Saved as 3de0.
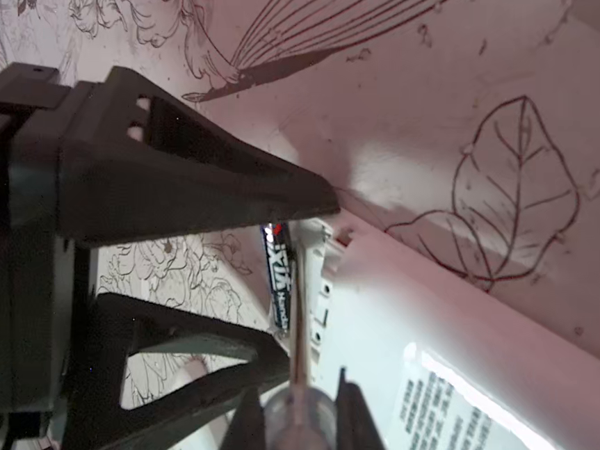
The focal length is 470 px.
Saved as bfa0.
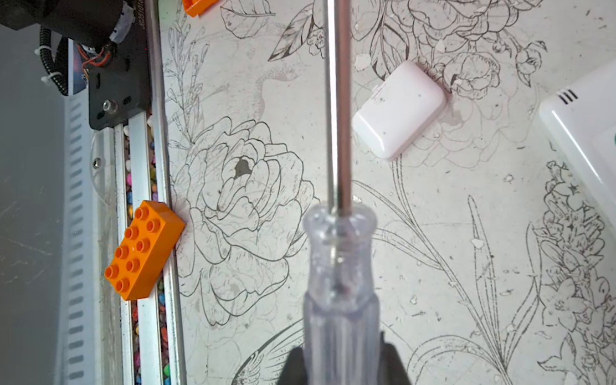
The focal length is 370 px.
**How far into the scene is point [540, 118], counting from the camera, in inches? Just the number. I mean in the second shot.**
7.1

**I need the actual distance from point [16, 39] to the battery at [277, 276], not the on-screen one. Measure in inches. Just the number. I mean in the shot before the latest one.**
15.3

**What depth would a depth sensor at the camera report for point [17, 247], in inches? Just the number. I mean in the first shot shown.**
4.2

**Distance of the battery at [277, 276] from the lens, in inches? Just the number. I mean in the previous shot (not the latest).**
6.6

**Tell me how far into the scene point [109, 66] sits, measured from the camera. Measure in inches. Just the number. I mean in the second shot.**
14.2

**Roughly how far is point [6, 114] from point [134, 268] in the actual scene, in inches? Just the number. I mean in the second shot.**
12.0

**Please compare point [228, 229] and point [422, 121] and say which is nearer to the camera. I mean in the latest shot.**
point [422, 121]

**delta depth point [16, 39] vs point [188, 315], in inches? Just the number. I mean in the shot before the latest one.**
8.6

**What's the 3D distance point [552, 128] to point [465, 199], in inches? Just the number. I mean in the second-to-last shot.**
1.1

